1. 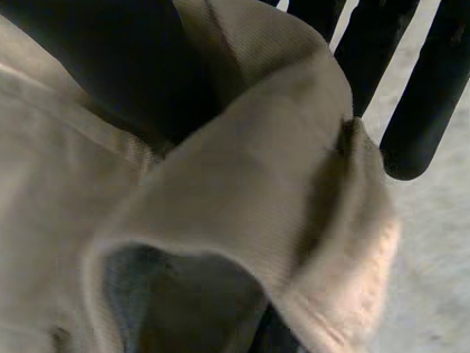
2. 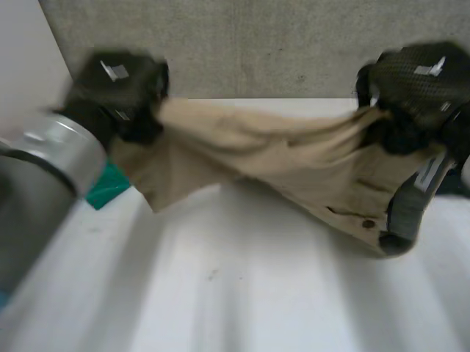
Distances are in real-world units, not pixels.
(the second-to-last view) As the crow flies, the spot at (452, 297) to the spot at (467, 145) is 242 mm.
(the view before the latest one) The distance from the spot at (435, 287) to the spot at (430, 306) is 33 mm.
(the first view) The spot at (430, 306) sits 695 mm from the camera.
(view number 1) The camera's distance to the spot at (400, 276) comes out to 714 mm.
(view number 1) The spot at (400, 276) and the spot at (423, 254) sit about 55 mm from each other.
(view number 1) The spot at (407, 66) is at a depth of 690 mm.
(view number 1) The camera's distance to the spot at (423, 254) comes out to 695 mm.
